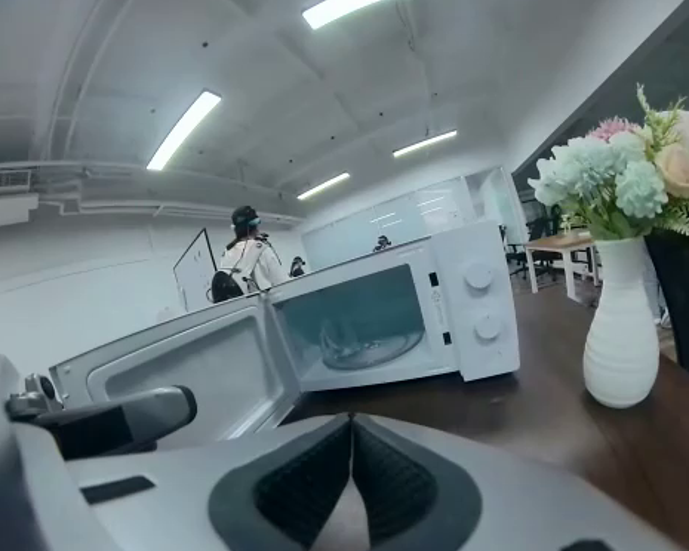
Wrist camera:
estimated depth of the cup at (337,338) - 0.487 m
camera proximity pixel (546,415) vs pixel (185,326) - pixel (546,415)
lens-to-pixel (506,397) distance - 0.253 m
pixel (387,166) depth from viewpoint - 5.209 m
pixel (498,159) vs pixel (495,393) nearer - pixel (495,393)
